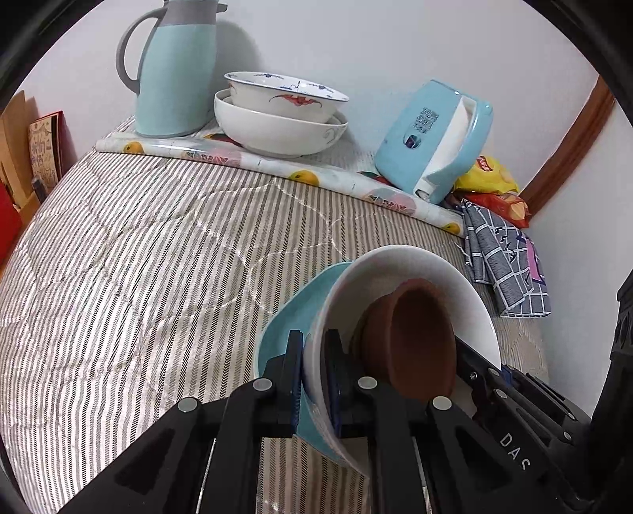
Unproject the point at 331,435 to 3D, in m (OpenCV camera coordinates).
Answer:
(0.007, 0.057, 0.072)

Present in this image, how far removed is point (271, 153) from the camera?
0.902ft

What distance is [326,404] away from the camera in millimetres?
79

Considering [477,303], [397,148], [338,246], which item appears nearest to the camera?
[477,303]

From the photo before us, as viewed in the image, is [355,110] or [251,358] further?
[355,110]

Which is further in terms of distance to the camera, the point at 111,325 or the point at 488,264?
the point at 488,264

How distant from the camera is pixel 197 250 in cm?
20.7

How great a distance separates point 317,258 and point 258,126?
16.6 centimetres

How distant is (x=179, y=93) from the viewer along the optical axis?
0.229 meters

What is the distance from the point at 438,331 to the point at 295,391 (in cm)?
9.5

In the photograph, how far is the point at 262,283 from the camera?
0.692ft

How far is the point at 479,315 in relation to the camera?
12.7cm

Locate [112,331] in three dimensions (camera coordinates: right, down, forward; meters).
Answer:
(-0.162, 0.046, 0.144)

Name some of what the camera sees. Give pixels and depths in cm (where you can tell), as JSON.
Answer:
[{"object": "pale blue jug", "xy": [174, 71]}, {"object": "white bowl", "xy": [412, 269], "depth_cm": 13.1}]

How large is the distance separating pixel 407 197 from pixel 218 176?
0.838 feet

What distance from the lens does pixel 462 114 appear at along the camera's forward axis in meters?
0.230

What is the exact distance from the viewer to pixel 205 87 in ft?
0.830

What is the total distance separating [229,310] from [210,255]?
0.057 metres
